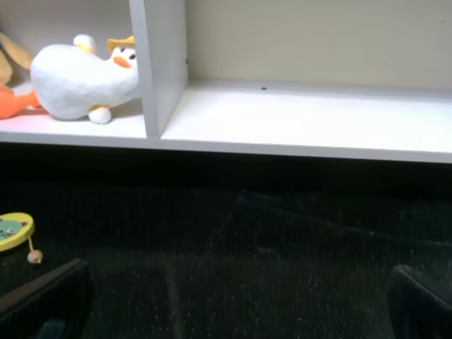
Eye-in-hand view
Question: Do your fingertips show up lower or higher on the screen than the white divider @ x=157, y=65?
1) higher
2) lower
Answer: 2) lower

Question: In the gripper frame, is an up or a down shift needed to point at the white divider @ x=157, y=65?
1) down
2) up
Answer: 2) up

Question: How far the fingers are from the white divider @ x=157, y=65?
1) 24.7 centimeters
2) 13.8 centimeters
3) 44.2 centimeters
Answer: 1) 24.7 centimeters

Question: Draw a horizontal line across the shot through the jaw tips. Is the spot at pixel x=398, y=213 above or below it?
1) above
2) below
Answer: 1) above

